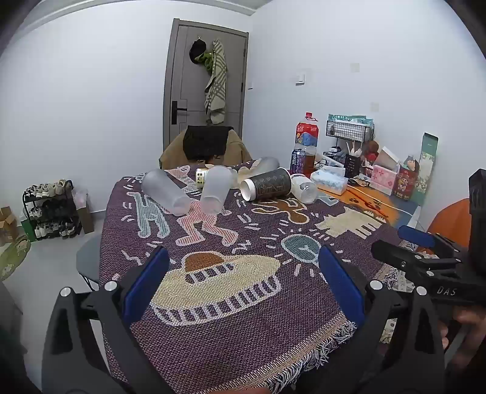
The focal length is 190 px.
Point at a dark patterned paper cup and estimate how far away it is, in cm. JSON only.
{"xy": [272, 184], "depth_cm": 52.5}
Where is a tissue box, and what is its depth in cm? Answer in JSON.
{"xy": [382, 177], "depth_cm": 72.6}
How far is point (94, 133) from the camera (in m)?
1.283
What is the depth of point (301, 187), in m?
0.538
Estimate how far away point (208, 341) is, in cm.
17.0
